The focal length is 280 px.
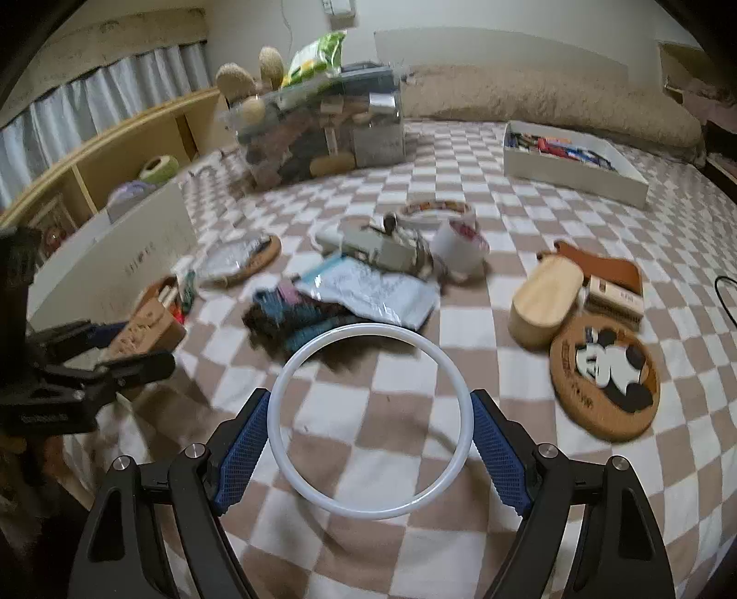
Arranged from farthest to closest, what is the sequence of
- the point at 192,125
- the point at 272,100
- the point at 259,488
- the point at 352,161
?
the point at 192,125
the point at 352,161
the point at 272,100
the point at 259,488

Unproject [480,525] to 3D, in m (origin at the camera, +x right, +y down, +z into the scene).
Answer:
(0.052, 0.099, 0.102)

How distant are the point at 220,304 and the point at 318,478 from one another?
0.210 m

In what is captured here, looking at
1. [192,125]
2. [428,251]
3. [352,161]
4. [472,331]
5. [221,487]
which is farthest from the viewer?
[192,125]

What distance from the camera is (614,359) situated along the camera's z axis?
13.7 cm

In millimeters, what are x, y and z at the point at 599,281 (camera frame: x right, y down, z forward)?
(184, -29, 173)

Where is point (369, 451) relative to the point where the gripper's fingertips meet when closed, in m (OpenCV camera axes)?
(-0.002, 0.036, 0.014)

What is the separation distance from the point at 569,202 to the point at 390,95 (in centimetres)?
35.8

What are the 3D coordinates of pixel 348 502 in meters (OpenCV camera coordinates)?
(-0.012, 0.093, 0.122)

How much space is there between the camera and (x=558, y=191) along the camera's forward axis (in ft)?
1.109

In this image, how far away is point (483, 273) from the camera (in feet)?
0.756

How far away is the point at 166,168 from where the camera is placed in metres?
0.704

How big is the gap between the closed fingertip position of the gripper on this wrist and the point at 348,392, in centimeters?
4.8

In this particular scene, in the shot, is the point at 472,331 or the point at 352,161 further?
the point at 352,161

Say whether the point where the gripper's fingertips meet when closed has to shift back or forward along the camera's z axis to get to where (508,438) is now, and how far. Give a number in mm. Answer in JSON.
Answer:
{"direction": "back", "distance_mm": 53}

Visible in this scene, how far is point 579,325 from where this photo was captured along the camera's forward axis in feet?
0.526

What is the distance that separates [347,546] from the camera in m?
0.105

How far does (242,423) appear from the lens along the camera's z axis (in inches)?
3.33

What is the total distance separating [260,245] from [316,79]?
0.315m

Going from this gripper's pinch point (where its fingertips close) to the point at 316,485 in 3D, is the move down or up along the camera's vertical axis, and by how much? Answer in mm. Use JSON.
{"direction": "down", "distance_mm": 53}

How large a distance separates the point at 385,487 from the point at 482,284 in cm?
17.1

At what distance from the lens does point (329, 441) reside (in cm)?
15.0

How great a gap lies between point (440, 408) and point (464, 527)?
0.231ft

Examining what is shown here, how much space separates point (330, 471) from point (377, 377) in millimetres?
66

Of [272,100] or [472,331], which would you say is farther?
[272,100]

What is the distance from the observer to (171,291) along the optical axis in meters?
0.265

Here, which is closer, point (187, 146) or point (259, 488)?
point (259, 488)
